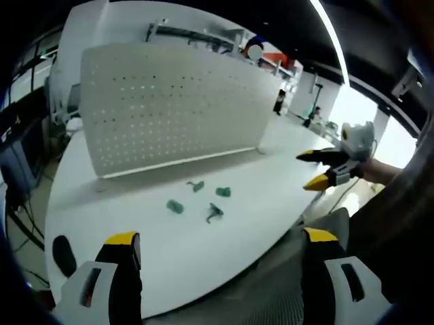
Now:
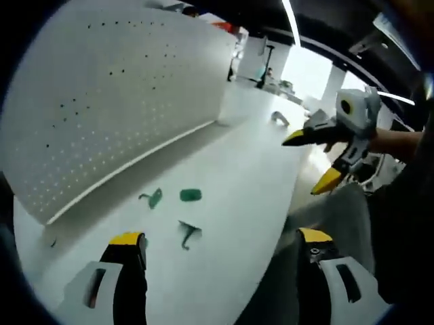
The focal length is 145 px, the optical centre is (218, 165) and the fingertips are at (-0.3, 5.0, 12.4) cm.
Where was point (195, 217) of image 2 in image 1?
[222, 205]
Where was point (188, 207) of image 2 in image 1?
[219, 199]
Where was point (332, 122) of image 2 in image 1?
[337, 148]
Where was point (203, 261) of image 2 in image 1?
[217, 234]
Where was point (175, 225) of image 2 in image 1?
[207, 206]
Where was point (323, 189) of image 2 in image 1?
[311, 187]
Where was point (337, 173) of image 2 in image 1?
[325, 177]
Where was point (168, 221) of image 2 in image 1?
[203, 202]
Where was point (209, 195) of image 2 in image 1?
[237, 195]
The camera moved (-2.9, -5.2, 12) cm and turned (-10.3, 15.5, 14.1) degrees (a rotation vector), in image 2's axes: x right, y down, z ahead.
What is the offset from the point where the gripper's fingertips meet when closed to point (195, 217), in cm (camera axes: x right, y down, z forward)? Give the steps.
In image 1: (222, 205)
Lens distortion: small
Corrected for the turn = (222, 205) rotated by (10.3, -15.5, -14.1) degrees = (189, 181)
Shift in y = 181 - 217 = -36 px
Pixels from centre = 181 - 165 = 16 px
Depth = (focal length · move down - pixels from centre · move ahead) / shift = (145 · (-5.2) - 16 · 12) / (-36) = (-754 - 192) / (-36) = -946 / (-36) = 26.3 cm
Right of the camera ≈ -4.5 cm
Down from the camera ≈ 9.9 cm
From the fingertips = (right, down, depth) - fingertips = (-4.5, 9.9, 26.3) - (-0.3, 5.0, 12.4) = (-4.2, 4.9, 13.9) cm
Between the fingers? no
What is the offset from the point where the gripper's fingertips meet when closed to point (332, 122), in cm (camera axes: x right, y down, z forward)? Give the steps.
In image 1: (337, 148)
Lens distortion: large, but it has little effect on this depth
Corrected for the turn = (337, 148) rotated by (10.3, -15.5, -14.1) degrees = (277, 104)
Shift in x = 277 - 332 = -55 px
Pixels from centre = 277 - 218 = 59 px
Depth = (focal length · move right - pixels from centre · move ahead) / shift = (145 · (-2.9) - 59 · 12) / (-55) = (-420.5 - 708) / (-55) = -1128.5 / (-55) = 20.5 cm
Right of the camera ≈ 22.0 cm
Down from the camera ≈ -8.4 cm
From the fingertips = (right, down, depth) - fingertips = (22.0, -8.4, 20.5) - (-0.3, 5.0, 12.4) = (22.3, -13.4, 8.1) cm
Between the fingers? no
